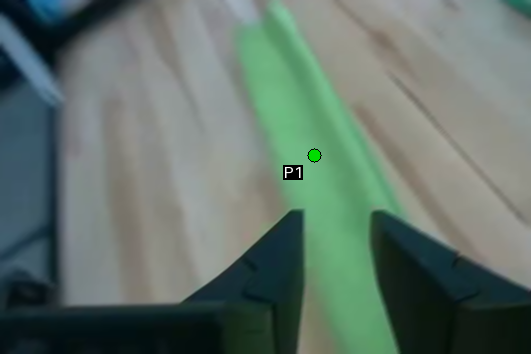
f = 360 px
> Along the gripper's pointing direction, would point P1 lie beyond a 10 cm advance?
yes
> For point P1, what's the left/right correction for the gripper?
left: 0.9 cm
